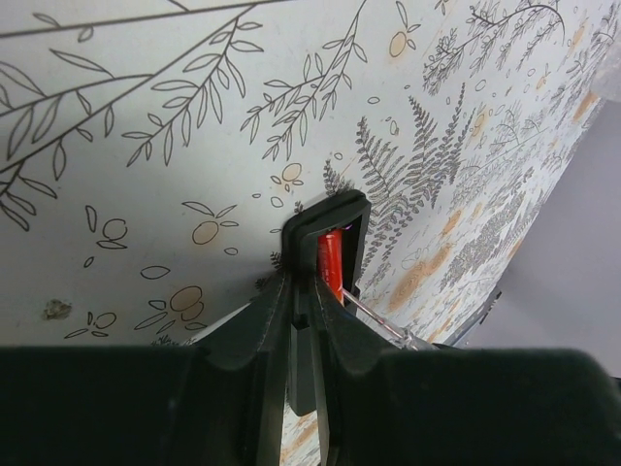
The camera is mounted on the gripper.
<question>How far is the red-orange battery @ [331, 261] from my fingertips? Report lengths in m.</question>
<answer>0.015</answer>
